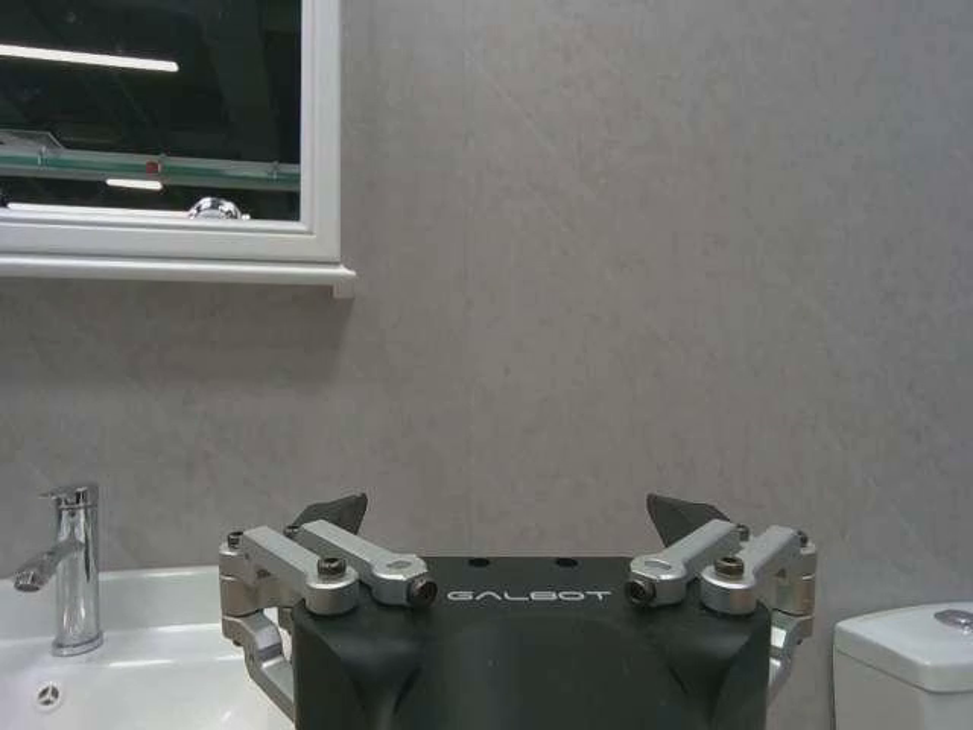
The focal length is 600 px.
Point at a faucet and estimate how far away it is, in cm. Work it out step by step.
Position in the image: (69, 558)
Edge pixels: (54, 491), (59, 656)
Apparent span = sqrt((59 - 54)^2 + (656 - 491)^2) = 165 px
Actual span ≈ 19.2 cm
Distance = focal length * actual span / apparent span = 600 * 19.2 / 165 = 69.8 cm
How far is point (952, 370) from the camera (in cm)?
105.2
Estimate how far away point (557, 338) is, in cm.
91.5
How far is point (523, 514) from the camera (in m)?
0.89
